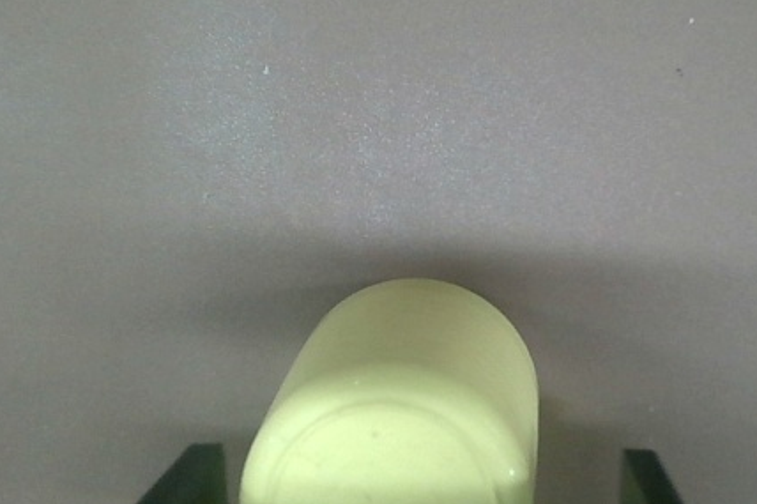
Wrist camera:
From the jaws, how far left or right is the yellow cup?
0.6 centimeters to the left

